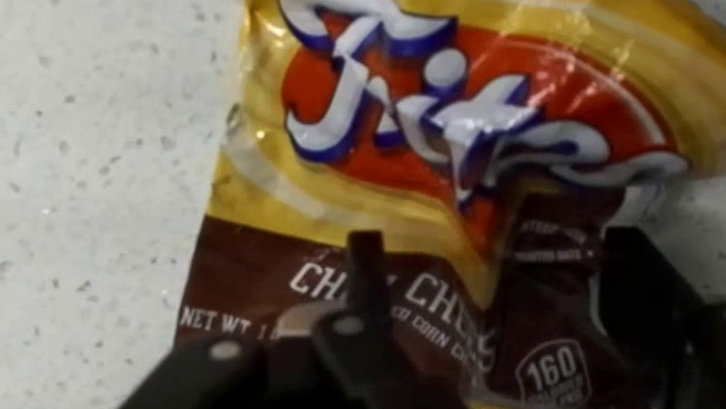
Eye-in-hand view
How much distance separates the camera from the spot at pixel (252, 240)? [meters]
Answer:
0.190
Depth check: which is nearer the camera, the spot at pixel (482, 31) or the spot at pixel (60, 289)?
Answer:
spot at pixel (482, 31)
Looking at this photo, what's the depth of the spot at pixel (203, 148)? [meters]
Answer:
0.193
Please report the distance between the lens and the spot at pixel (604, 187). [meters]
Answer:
0.163
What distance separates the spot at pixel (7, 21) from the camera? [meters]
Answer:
0.176
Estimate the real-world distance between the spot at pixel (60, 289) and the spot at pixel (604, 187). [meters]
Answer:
0.139
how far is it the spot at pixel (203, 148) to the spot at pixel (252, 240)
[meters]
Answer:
0.025
